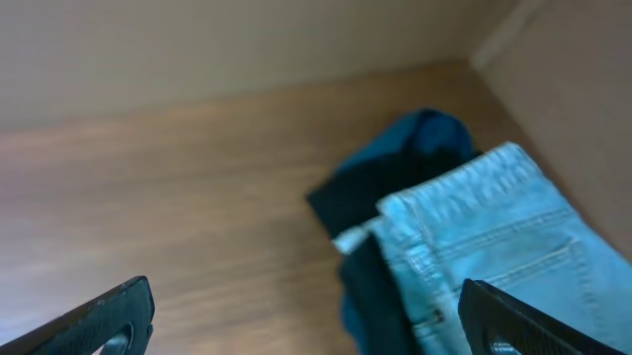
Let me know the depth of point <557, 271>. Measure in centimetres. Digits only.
26.1
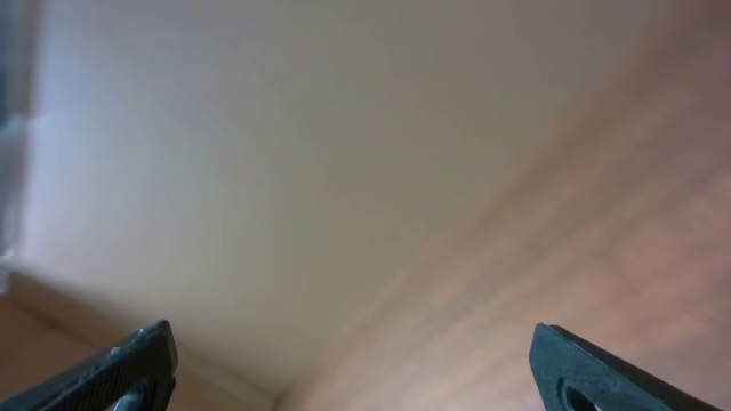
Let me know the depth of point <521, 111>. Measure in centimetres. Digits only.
53.7
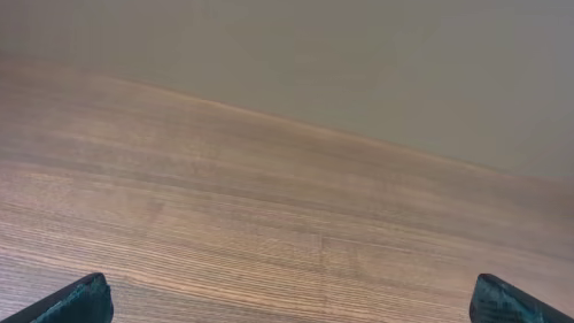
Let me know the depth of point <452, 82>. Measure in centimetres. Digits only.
58.0
